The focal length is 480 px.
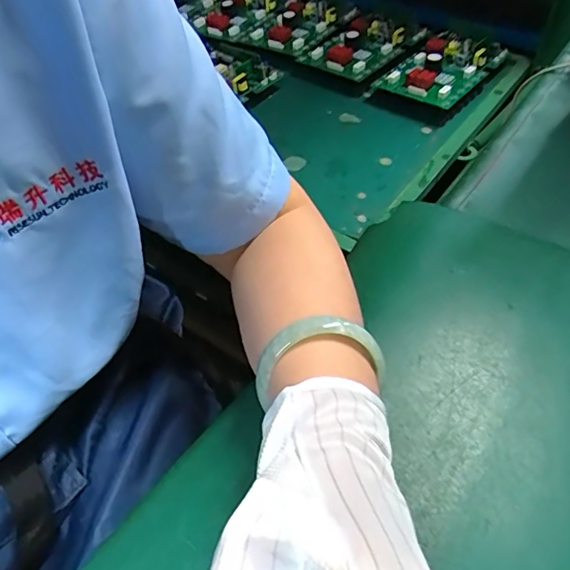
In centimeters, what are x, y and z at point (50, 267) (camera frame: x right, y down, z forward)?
(-12.5, -0.9, 25.7)

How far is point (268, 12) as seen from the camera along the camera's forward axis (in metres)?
0.861

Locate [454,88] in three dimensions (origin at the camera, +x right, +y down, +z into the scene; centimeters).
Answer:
(23.5, -27.2, 67.1)

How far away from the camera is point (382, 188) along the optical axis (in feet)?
1.959

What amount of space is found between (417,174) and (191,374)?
1.206ft

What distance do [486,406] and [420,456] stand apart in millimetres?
53

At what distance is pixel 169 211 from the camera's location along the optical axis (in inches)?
11.95

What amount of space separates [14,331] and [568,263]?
361mm

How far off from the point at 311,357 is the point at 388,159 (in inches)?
17.61

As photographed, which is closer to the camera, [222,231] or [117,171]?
[117,171]

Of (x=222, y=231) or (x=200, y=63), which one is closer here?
(x=200, y=63)

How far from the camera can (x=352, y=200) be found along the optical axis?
1.926 feet

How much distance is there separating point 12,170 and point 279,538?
197 mm

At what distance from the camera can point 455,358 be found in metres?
0.305

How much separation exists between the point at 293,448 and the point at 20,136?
18.4 centimetres

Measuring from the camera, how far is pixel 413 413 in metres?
0.285

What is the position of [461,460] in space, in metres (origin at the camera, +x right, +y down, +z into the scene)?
(0.097, 0.096, 0.266)

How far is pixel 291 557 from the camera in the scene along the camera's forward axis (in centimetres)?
15.6

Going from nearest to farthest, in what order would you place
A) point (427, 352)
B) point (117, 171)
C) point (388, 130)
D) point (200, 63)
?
1. point (117, 171)
2. point (200, 63)
3. point (427, 352)
4. point (388, 130)

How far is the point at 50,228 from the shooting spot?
252 millimetres

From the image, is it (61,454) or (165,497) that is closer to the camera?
(165,497)

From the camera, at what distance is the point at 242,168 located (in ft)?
0.986

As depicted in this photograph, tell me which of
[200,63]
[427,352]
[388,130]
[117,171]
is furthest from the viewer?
[388,130]
